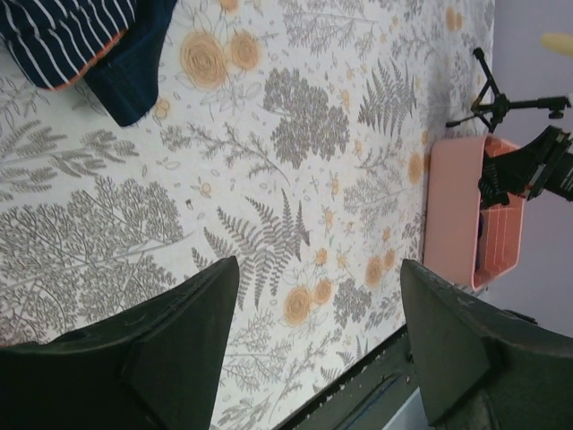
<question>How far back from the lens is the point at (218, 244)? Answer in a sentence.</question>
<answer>The camera is separated from the point at (218, 244) by 31.2 centimetres.</answer>
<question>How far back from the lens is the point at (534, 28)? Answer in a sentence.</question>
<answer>The camera is separated from the point at (534, 28) by 74.7 centimetres.</answer>
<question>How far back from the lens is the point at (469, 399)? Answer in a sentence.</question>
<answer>The camera is separated from the point at (469, 399) by 7.5 centimetres.</answer>
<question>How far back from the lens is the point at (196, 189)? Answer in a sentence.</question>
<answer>The camera is separated from the point at (196, 189) by 29.4 centimetres.</answer>
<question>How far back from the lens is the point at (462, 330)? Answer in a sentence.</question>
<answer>The camera is separated from the point at (462, 330) by 7.9 centimetres.</answer>
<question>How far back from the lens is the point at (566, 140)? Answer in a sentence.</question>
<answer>The camera is separated from the point at (566, 140) by 45.7 centimetres.</answer>
